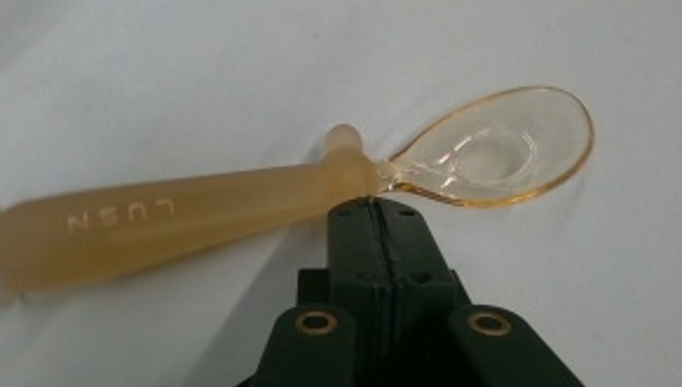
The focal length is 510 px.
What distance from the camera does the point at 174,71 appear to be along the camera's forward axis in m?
0.130

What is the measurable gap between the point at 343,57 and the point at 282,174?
0.056 meters

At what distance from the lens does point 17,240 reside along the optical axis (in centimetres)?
9.8

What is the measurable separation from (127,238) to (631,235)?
0.382 ft

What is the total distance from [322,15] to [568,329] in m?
0.102

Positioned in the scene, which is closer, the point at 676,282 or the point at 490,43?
the point at 676,282

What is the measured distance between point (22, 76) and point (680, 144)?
0.172 meters

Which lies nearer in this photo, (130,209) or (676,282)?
(130,209)

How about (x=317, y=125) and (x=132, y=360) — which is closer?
(x=132, y=360)

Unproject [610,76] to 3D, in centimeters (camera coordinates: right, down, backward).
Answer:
(7.6, -3.3, -14.6)

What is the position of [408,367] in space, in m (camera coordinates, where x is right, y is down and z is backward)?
(0.010, 0.026, -0.077)

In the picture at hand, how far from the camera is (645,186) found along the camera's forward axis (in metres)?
0.132

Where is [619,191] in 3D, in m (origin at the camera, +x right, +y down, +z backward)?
(0.071, -0.001, -0.131)

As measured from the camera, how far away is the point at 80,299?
0.104 meters

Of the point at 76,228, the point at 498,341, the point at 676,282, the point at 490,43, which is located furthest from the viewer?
the point at 490,43

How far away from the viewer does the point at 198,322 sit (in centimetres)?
10.5

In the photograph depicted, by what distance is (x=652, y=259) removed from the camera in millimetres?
124

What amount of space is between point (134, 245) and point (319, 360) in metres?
0.055

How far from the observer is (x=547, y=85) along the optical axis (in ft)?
0.467

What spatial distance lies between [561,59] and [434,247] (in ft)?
0.295

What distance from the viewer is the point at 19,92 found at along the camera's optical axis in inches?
4.82

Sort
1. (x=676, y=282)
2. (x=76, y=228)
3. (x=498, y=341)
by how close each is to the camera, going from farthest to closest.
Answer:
(x=676, y=282) → (x=76, y=228) → (x=498, y=341)

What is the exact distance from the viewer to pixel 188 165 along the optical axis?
0.120 meters
